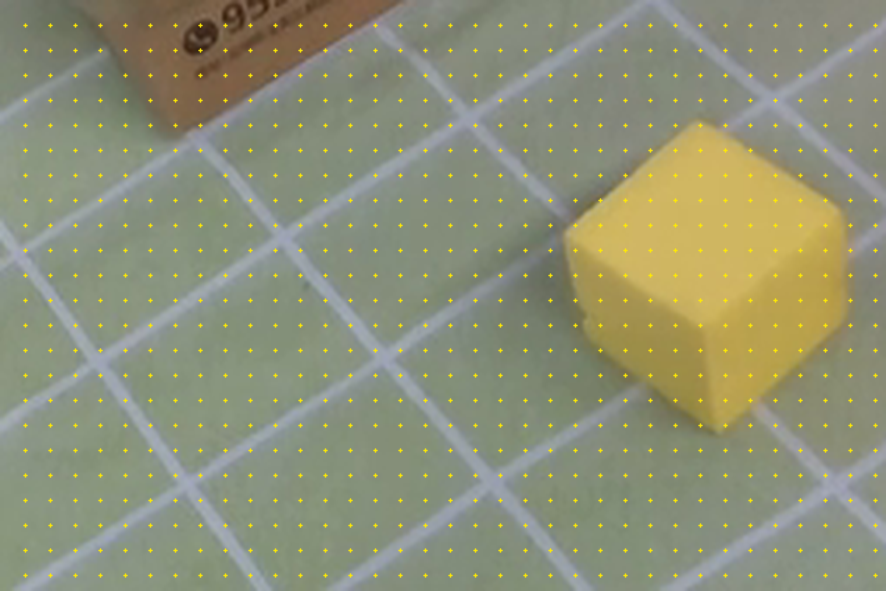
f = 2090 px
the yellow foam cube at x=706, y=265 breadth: 4.8 cm
